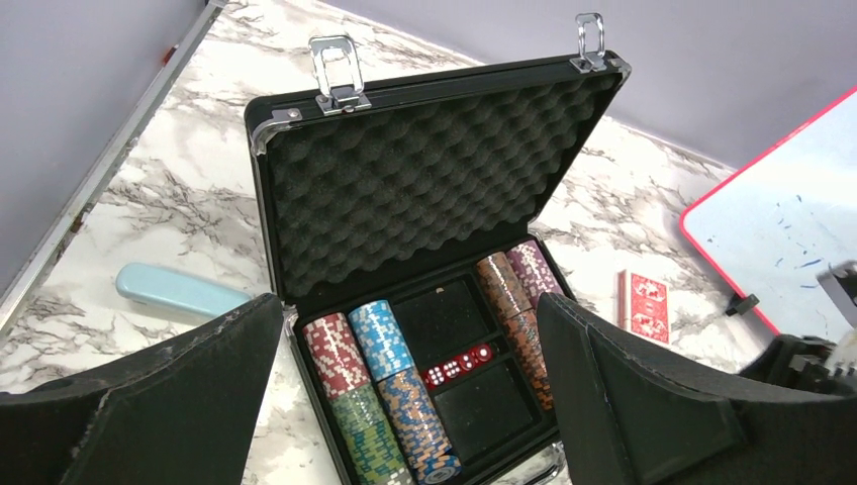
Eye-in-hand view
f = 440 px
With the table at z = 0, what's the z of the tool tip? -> 29 centimeters
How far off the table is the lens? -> 43 centimeters
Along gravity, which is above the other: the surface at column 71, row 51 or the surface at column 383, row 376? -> The surface at column 71, row 51
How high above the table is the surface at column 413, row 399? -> 5 centimeters
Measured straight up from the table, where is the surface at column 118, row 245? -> 0 centimeters
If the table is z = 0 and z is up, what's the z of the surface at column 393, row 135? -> 20 centimeters
